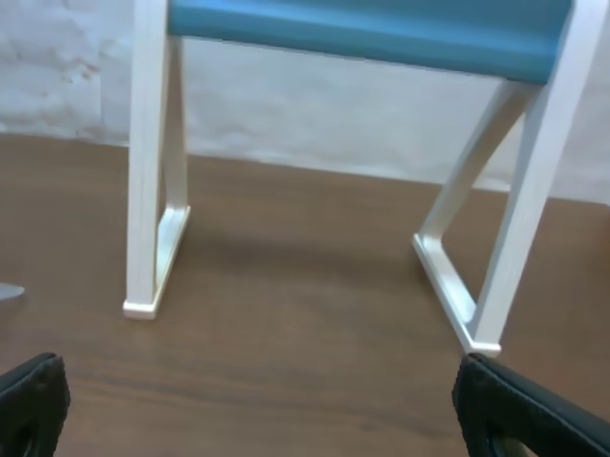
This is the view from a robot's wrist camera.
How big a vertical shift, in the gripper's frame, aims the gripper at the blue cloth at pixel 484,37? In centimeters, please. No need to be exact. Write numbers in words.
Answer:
Six centimetres up.
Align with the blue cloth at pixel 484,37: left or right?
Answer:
Right.
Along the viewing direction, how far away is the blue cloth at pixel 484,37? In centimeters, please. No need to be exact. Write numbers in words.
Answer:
Twenty-eight centimetres.
